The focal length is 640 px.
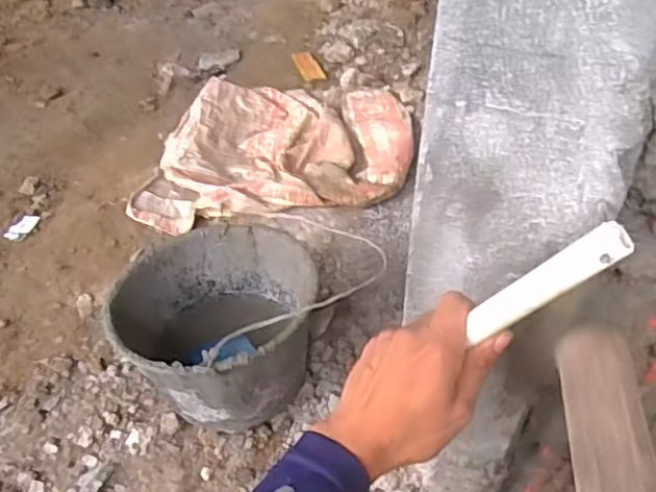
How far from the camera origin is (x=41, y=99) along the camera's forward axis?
53.52 inches

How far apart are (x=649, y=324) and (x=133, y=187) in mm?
908

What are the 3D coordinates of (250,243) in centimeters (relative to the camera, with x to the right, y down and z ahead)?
(-10.5, -0.4, 86.8)

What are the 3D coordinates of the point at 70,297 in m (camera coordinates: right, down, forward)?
(-0.403, 0.081, 1.000)

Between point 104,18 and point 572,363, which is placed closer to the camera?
point 572,363

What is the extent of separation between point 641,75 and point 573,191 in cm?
8.3

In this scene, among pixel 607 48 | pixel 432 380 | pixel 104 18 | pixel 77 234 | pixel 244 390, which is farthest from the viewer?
pixel 104 18

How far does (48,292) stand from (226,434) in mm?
389

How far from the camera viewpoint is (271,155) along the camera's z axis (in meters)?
1.16

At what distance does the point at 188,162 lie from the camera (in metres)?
1.09

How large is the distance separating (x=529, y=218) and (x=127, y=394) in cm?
65.5

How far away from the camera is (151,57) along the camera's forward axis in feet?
4.84

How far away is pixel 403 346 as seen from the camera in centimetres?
41.6

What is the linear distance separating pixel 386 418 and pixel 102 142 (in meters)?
1.02

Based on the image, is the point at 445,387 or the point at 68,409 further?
the point at 68,409

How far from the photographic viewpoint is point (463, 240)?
17.58 inches

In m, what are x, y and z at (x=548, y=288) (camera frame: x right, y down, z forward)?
(0.130, 0.025, 0.377)

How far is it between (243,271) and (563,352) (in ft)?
2.11

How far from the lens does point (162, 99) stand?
4.466 ft

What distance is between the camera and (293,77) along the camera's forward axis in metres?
1.38

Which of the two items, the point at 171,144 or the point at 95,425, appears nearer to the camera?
the point at 95,425

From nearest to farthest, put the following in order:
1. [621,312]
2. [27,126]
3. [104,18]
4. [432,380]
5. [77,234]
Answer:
[432,380]
[621,312]
[77,234]
[27,126]
[104,18]

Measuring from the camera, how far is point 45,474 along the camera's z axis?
2.620 feet
